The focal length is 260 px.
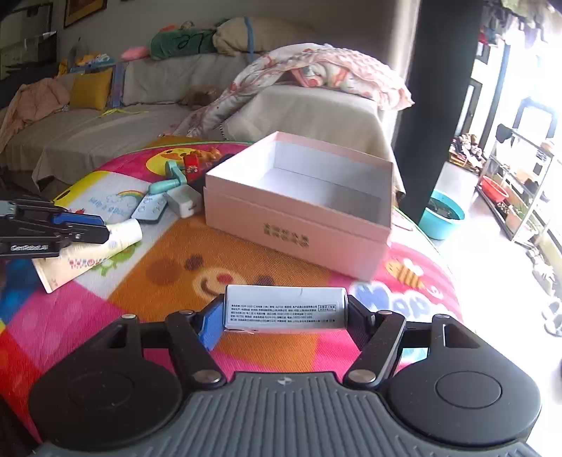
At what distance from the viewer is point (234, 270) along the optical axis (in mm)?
259

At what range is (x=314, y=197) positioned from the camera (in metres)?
0.386

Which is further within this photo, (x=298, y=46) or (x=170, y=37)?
(x=170, y=37)

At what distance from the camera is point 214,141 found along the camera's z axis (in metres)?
0.521

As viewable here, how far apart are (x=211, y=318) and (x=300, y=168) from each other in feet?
1.192

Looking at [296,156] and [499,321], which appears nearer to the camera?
[296,156]

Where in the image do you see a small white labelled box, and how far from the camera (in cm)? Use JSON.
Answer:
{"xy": [285, 308], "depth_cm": 12.2}

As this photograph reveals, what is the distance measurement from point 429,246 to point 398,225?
59mm

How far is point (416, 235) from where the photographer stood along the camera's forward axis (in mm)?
354

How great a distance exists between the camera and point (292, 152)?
1.384ft

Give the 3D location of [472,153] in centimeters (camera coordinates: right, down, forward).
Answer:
(238.0, -105.2, 255.3)

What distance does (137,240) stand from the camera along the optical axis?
26.6 centimetres

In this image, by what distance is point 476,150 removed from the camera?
253.6cm

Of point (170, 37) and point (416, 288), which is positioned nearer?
point (416, 288)

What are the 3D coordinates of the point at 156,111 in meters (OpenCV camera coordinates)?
(-0.546, -0.535, 0.934)

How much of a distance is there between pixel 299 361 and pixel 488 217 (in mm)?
2264

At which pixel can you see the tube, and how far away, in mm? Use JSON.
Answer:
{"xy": [121, 236], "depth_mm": 244}

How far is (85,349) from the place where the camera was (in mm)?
56

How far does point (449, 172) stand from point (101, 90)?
3.077m
